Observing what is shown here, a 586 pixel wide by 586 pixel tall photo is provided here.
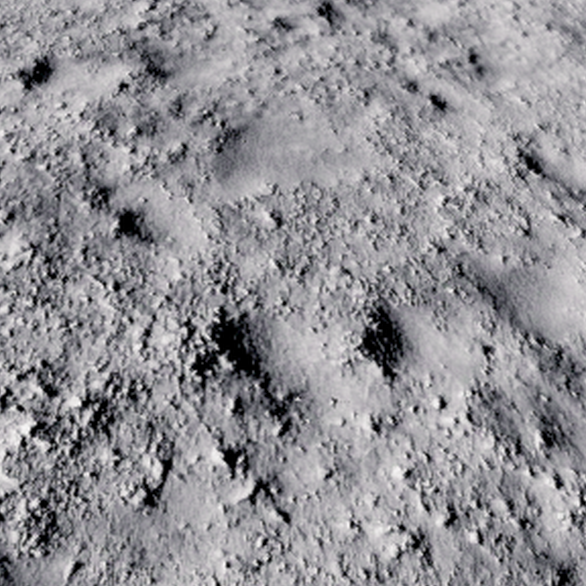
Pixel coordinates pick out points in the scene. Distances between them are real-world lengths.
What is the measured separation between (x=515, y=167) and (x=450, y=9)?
161 inches

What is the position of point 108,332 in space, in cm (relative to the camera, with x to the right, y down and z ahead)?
(-116, 27, 408)

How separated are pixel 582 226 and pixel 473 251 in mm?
1284

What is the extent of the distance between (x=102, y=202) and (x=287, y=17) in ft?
14.8

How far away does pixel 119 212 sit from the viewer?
4.99 metres

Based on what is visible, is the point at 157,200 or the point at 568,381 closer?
the point at 568,381

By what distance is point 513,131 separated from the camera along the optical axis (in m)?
7.34

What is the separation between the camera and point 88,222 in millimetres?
4833

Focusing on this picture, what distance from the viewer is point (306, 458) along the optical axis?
11.9 feet

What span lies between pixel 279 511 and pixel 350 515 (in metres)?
0.40

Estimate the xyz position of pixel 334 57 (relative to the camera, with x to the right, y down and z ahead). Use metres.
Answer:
(0.46, -2.55, 7.91)

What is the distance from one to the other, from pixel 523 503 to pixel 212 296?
240cm

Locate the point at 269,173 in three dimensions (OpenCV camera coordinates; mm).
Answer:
(-206, -960, 5799)

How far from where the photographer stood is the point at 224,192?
5.45 metres

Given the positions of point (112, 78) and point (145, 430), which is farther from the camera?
point (112, 78)

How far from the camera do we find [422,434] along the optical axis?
3.94 m

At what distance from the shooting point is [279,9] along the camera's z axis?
865cm

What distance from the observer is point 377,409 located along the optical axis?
4.02 meters

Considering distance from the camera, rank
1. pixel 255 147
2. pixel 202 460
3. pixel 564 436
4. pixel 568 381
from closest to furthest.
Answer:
pixel 202 460 → pixel 564 436 → pixel 568 381 → pixel 255 147

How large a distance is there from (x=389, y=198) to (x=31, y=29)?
3937 millimetres

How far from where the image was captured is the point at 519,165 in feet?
22.3

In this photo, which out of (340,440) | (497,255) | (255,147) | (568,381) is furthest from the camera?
(255,147)

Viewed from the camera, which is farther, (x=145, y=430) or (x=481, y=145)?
(x=481, y=145)
